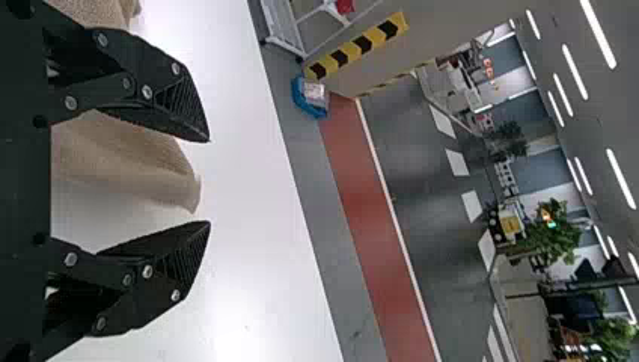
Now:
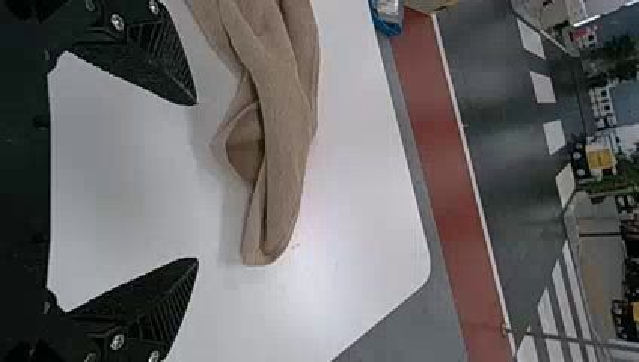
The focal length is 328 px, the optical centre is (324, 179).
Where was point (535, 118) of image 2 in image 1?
[454, 189]
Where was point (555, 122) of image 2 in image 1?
[471, 193]
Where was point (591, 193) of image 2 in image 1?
[509, 256]
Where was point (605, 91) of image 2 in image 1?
[505, 165]
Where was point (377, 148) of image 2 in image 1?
[280, 245]
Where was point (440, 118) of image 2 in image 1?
[369, 192]
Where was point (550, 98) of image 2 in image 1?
[464, 172]
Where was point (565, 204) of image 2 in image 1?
[490, 267]
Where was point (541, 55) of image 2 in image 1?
[452, 135]
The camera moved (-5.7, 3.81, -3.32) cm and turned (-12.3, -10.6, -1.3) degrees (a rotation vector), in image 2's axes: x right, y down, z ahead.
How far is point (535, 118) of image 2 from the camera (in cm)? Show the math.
In image 1: (454, 189)
Lens distortion: small
Corrected for the turn = (454, 189) rotated by (12.3, 10.6, 1.3) degrees = (534, 119)
Parallax in x = 534 - 535 = -1 px, too small to triangulate
Estimated depth ≈ 529.3 cm
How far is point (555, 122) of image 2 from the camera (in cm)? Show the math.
In image 1: (471, 193)
Lens distortion: small
Corrected for the turn = (471, 193) rotated by (12.3, 10.6, 1.3) degrees = (555, 124)
Parallax in y = 124 - 122 = 2 px, too small to triangulate
Estimated depth ≈ 647.6 cm
